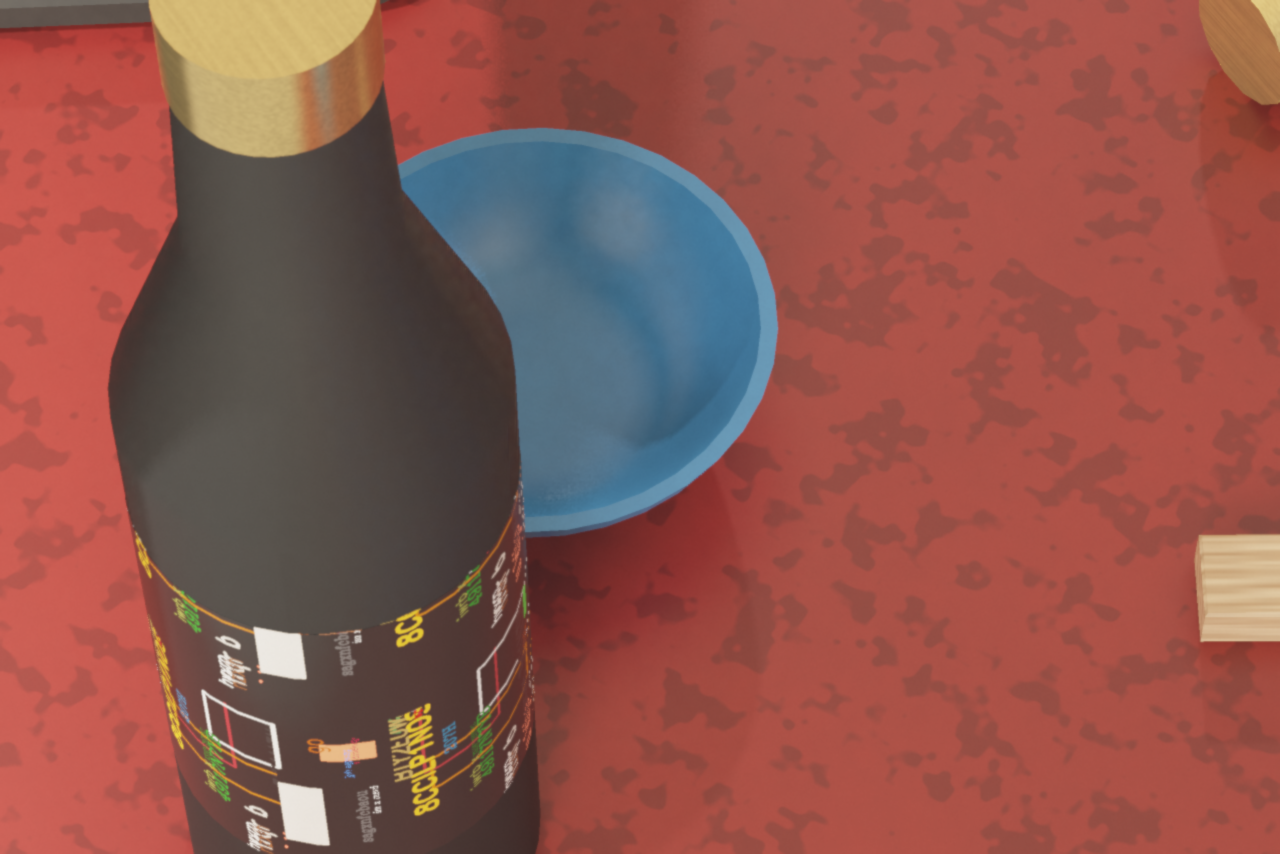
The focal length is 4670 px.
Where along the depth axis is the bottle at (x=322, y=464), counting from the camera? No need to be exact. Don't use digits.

twenty-six inches

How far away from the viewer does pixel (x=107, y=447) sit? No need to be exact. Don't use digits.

thirty-three inches

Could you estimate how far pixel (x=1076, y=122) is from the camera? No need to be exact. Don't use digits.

thirty-five inches

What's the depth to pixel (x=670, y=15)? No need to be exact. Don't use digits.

thirty-five inches

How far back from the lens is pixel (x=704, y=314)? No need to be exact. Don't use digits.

thirty-three inches

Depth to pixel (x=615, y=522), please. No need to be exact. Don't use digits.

thirty-two inches

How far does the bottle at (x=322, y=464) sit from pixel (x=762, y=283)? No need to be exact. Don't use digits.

seven inches

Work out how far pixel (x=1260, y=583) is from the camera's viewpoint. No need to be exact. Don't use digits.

thirty-two inches

